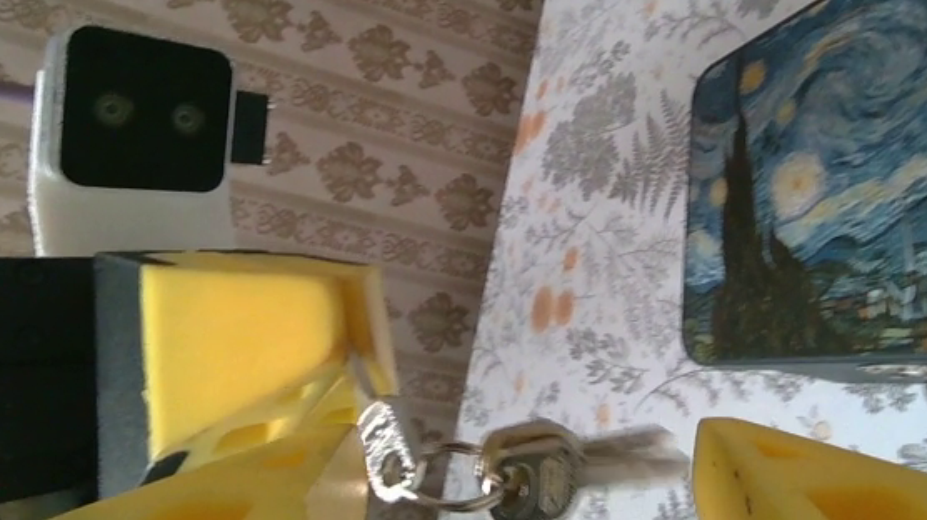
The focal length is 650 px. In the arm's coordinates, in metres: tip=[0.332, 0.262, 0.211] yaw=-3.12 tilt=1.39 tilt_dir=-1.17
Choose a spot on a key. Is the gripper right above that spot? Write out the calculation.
Key: at (380, 450)
Where the gripper would land: right of the image
Offset right in the image ≈ -0.019 m
Offset up in the image ≈ 0.003 m
Image right, in the arm's axes = (cos(yaw), sin(yaw)) = (cos(-3.12), sin(-3.12)) = (-1.000, -0.022)
Image up, in the arm's axes = (-sin(yaw), cos(yaw)) = (0.022, -1.000)
Move = offset right × image right + offset up × image up = -0.019 × (-1.000, -0.022) + 0.003 × (0.022, -1.000) = (0.019, -0.003) m
Goal = tip + move = (0.332, 0.262) + (0.019, -0.003) = (0.351, 0.259) m
Length of the move = √(0.019² + (-0.003)²) = 0.019 m
Lined up (within 0.02 m)? 0.019 < 0.02, so yes
